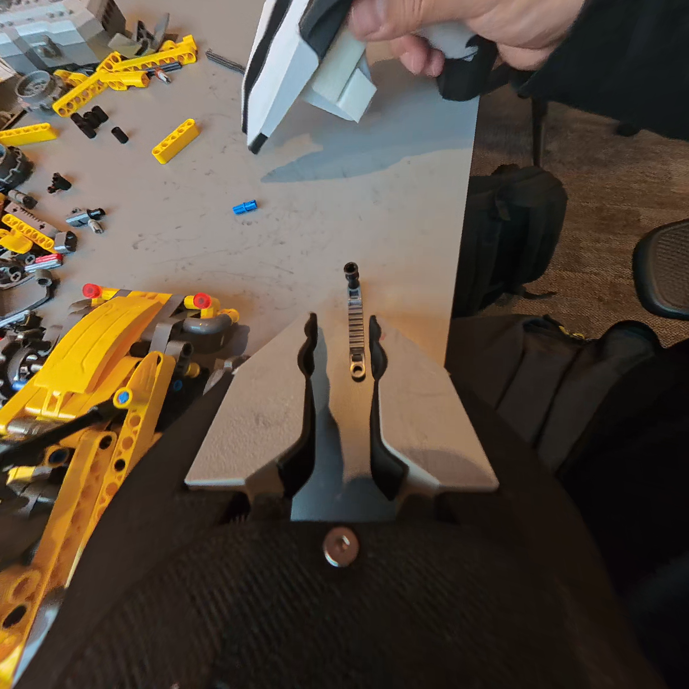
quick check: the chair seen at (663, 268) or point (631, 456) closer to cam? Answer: Point (631, 456).
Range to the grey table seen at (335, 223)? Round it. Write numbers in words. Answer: Eighteen centimetres.
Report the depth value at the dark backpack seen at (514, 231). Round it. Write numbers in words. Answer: Forty-seven centimetres.
